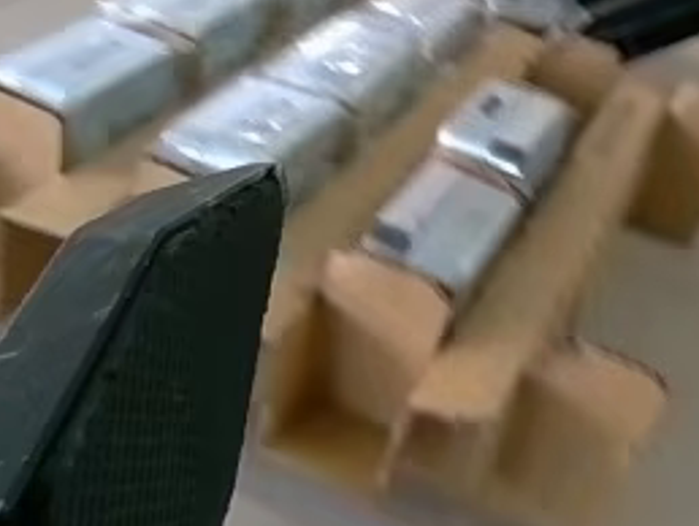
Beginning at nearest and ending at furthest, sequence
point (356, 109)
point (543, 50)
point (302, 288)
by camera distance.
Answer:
point (302, 288) < point (356, 109) < point (543, 50)

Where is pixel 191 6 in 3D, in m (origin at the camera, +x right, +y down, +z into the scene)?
(-0.041, -0.068, 0.286)

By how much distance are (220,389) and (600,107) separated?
24.7cm

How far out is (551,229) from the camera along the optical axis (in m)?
0.254

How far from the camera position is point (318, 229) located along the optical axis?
242 mm

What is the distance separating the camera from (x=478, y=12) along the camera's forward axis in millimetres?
326

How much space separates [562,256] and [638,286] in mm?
80

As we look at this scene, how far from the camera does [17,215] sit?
0.232 m

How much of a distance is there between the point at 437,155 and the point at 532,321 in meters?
0.053

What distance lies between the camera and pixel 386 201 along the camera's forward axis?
0.251 meters

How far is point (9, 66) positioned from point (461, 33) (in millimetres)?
130

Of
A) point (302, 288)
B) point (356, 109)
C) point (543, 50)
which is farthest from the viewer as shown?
point (543, 50)

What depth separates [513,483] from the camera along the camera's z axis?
0.233 meters

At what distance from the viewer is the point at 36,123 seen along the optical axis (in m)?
0.243

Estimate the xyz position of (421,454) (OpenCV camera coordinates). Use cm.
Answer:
(1.6, 4.0, 23.2)

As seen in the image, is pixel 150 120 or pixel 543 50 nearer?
pixel 150 120

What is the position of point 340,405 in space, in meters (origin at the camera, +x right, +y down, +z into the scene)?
(-0.001, 0.030, 0.241)

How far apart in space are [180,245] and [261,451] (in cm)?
16.0

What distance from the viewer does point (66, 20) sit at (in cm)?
37.3

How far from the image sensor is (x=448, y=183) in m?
0.248

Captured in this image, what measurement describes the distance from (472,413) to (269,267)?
0.361ft
